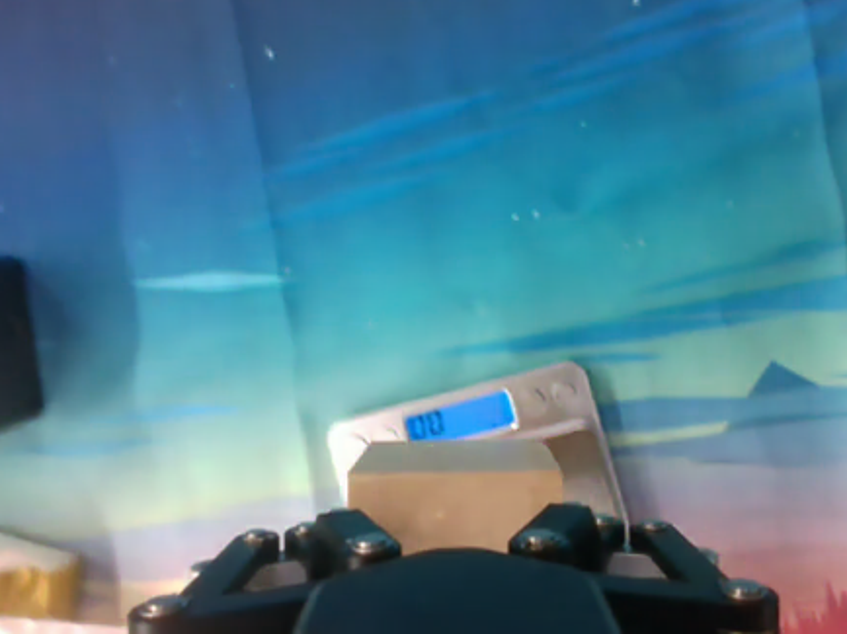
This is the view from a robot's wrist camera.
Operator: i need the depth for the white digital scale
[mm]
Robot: Looks like 354 mm.
